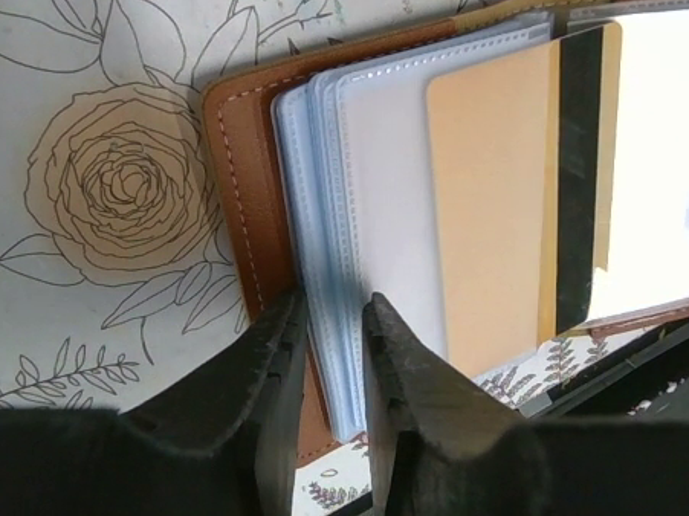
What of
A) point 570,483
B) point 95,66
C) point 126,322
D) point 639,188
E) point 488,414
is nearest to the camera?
point 570,483

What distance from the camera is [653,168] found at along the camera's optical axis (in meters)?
0.170

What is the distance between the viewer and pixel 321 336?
15.1 cm

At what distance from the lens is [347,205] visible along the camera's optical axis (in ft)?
0.449

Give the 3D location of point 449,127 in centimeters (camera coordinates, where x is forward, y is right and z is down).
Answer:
(13.9, 2.3, -2.8)

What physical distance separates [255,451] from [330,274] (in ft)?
0.235

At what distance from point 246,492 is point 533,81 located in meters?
0.110

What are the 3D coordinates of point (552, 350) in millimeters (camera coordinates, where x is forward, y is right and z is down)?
(209, 65, 29)

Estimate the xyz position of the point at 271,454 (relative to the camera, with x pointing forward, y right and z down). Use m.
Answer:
(0.090, -0.010, 0.026)

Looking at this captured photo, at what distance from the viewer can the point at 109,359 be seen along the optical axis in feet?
0.453

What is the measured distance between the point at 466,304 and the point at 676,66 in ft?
0.249

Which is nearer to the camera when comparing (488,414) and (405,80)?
(488,414)

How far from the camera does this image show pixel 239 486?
66mm

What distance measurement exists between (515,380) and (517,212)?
69 mm

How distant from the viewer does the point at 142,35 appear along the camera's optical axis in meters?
0.115

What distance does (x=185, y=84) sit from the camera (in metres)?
0.122

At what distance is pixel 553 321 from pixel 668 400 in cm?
10.8

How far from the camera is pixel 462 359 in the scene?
17.4cm

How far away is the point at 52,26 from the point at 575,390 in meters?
0.209

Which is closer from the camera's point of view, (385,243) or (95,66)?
(95,66)

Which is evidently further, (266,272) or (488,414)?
(266,272)

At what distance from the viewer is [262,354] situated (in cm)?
10.3

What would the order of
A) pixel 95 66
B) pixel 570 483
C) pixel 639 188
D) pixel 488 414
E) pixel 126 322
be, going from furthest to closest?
pixel 639 188
pixel 126 322
pixel 95 66
pixel 488 414
pixel 570 483
